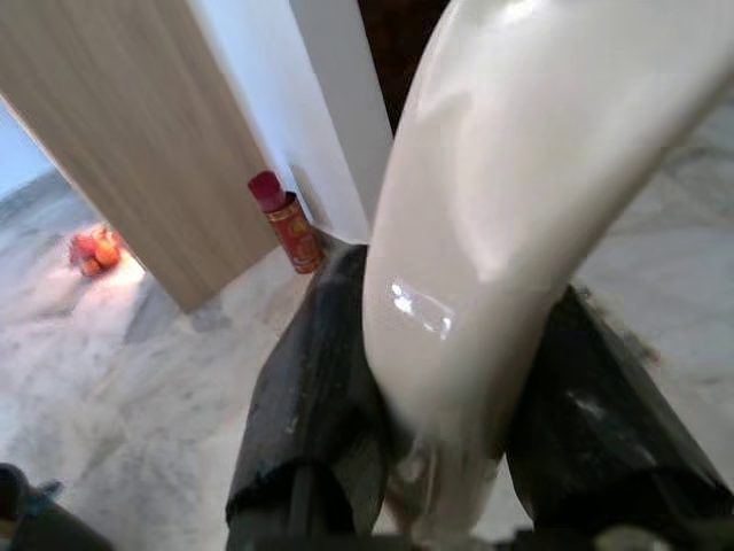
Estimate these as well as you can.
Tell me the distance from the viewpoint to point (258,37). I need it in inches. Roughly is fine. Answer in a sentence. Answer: Looking through the camera, point (258,37) is about 38 inches away.
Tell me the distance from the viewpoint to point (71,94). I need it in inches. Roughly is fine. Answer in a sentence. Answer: Looking through the camera, point (71,94) is about 40 inches away.
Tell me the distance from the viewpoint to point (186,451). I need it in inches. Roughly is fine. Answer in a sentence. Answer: Looking through the camera, point (186,451) is about 41 inches away.
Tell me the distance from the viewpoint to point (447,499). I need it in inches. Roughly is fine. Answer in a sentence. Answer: Looking through the camera, point (447,499) is about 3 inches away.
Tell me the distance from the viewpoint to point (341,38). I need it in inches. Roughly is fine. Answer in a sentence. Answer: Looking through the camera, point (341,38) is about 36 inches away.
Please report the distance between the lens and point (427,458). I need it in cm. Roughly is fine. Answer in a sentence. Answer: Looking through the camera, point (427,458) is about 6 centimetres away.
